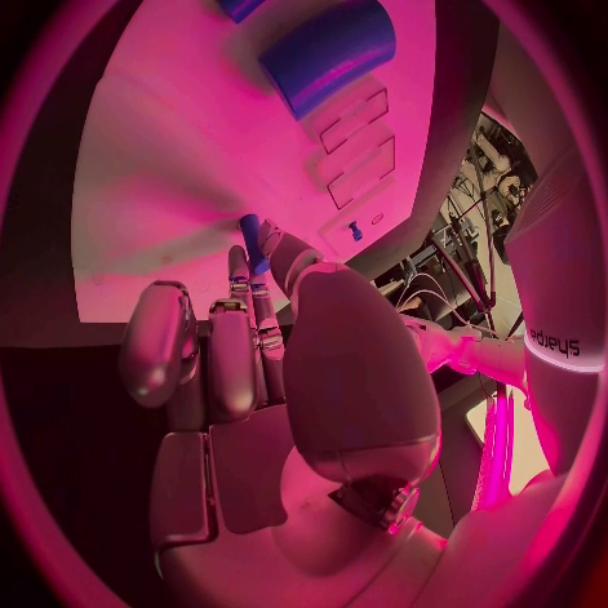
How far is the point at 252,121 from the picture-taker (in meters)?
0.08

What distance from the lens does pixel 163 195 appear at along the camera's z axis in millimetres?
83

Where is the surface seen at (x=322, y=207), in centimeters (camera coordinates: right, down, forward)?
(2.0, -8.4, 17.8)

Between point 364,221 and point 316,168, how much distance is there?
0.13 meters

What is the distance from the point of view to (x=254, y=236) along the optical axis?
12.6 cm

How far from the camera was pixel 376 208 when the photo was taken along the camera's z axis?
217mm

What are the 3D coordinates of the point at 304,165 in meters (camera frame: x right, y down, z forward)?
(0.001, -0.089, 0.123)

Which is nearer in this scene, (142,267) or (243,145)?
(243,145)

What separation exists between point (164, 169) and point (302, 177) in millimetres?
105

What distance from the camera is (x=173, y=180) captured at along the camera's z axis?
3.10 inches

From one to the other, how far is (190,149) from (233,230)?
2.94 inches

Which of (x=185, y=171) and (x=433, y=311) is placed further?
(x=433, y=311)

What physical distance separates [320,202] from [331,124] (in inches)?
2.90

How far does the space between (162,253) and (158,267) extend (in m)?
0.02

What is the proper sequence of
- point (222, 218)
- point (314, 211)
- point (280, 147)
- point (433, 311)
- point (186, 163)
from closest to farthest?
point (186, 163) < point (280, 147) < point (222, 218) < point (314, 211) < point (433, 311)

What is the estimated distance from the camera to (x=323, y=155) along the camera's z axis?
0.12 meters

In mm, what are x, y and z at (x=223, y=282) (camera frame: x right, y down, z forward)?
(-102, -22, 207)

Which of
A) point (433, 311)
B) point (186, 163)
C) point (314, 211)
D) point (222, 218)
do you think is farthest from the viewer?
point (433, 311)

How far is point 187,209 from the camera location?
4.02 inches

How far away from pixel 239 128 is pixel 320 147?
0.06 m

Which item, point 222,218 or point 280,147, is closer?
point 280,147

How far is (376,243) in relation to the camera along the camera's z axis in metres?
0.35

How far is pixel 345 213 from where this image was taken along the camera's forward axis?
0.659 feet
